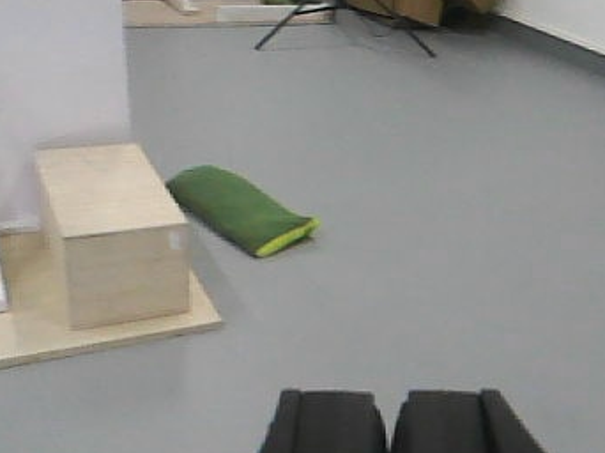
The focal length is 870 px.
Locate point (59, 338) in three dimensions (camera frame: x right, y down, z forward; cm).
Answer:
(-46.8, 21.8, 176.5)

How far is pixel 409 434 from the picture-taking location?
0.398ft

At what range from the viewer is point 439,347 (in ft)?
5.932

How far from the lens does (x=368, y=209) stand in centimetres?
244.4

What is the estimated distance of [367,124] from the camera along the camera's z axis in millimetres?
3118

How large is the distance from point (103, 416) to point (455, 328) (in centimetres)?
74.3

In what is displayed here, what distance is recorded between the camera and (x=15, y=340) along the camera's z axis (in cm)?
176.3

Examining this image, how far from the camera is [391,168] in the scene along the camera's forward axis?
107.49 inches

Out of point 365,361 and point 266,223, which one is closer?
point 365,361

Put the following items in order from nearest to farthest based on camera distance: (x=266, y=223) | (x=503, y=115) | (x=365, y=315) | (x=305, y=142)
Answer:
(x=365, y=315)
(x=266, y=223)
(x=305, y=142)
(x=503, y=115)

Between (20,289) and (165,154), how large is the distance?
0.934 meters

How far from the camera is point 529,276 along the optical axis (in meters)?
2.100

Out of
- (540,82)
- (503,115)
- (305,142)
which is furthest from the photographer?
(540,82)

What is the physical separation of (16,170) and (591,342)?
4.546 feet

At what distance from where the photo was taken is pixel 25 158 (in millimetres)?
2161

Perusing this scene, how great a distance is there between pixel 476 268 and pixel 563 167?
2.766 ft

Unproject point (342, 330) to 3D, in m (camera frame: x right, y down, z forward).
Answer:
(0.084, 0.220, 1.857)

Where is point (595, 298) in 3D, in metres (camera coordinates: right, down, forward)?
(0.687, 0.169, 2.009)

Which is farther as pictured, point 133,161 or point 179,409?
point 133,161

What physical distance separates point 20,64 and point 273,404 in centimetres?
102.5

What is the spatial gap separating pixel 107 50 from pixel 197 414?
0.960 metres

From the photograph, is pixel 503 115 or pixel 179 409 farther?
pixel 503 115

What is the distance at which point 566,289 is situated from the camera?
2.050m
